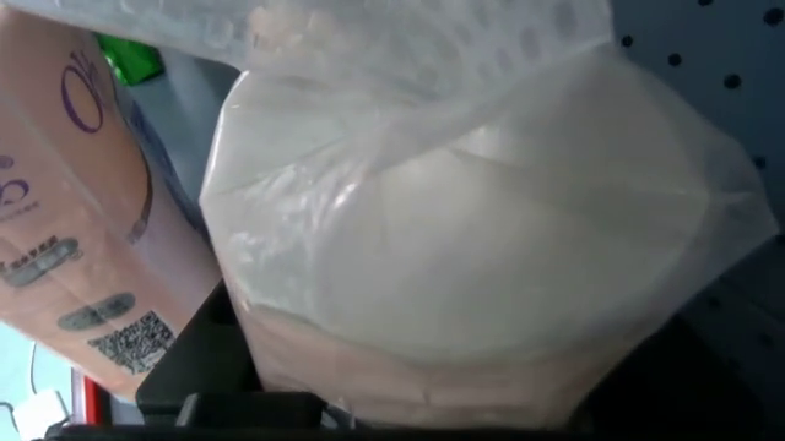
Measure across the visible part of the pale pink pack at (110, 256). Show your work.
Actual size ~ 14.8 cm
Endpoints: (110, 74), (110, 390)
Apparent size = 390 - 74 = 316 px
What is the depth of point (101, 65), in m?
0.156
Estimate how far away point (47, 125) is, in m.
0.119
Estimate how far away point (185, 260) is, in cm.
18.5
